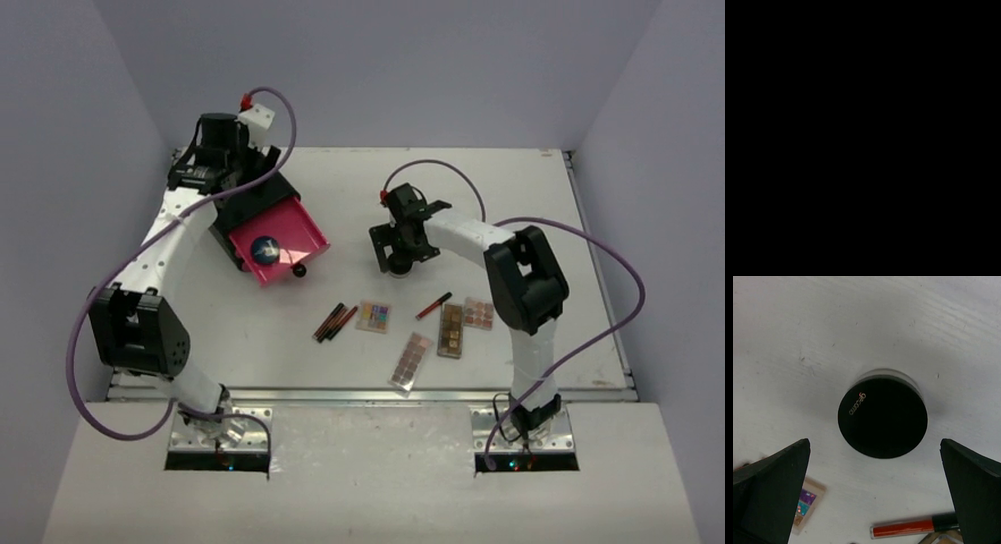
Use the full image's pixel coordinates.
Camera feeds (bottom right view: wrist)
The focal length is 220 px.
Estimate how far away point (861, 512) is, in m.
0.23
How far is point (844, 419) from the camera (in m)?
0.15
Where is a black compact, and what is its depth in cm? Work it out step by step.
Location: (882, 417)
Edge pixels: (866, 373), (897, 457)
Size in the image = sqrt((897 - 866)^2 + (457 - 373)^2) = 90 px
Actual size: about 6.7 cm
Depth = focal length * actual size / size in the image = 220 * 6.7 / 90 = 16.4 cm
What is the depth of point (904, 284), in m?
0.14
